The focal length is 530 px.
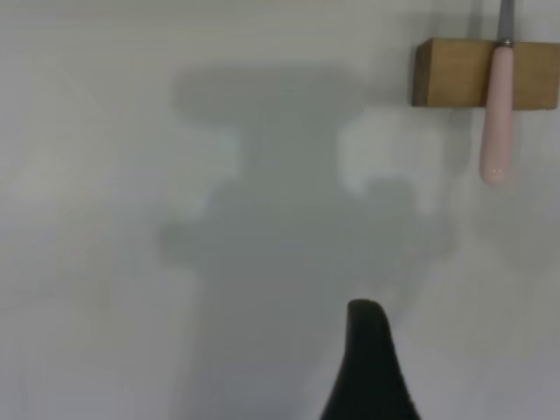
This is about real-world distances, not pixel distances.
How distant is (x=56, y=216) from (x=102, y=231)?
0.081ft

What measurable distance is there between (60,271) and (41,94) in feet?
0.303

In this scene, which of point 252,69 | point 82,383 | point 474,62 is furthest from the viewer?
point 82,383

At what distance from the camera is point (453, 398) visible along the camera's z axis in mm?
304

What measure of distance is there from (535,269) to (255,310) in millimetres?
153

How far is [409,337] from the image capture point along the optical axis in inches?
11.70

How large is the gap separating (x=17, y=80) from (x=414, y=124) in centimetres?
20.1

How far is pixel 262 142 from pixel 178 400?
5.95 inches

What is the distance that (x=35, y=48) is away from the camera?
0.879ft

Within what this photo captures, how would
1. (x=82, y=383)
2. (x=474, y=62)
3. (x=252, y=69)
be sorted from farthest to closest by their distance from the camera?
(x=82, y=383) > (x=252, y=69) > (x=474, y=62)

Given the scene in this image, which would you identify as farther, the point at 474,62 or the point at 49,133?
the point at 49,133

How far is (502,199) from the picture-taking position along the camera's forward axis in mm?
285

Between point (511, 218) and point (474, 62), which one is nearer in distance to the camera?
point (474, 62)

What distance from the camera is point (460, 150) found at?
280 millimetres

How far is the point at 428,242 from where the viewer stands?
0.288 meters

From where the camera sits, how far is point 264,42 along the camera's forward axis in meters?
0.270

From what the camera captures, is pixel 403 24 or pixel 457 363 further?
pixel 457 363

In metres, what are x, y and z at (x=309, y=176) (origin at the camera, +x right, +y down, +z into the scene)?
(0.012, -0.021, 0.281)

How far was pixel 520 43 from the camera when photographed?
249mm

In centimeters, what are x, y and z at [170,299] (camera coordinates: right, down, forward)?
(-6.3, 4.5, 29.1)

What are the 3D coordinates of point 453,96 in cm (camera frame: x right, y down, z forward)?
(7.7, -5.5, 24.9)

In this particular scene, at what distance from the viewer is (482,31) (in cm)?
27.0
